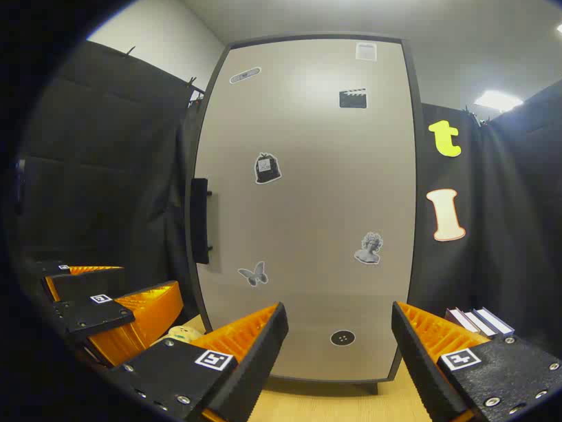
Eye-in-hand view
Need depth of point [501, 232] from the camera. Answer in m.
0.590
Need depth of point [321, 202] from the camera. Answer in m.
0.315
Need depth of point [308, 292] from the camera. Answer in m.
0.328
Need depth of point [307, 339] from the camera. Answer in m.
0.336
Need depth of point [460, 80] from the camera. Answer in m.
1.215
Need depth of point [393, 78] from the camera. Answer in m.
0.277
